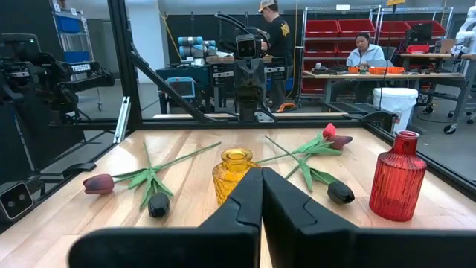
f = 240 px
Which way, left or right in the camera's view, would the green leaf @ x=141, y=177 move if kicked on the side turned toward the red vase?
left

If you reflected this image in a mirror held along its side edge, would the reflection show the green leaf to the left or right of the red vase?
right

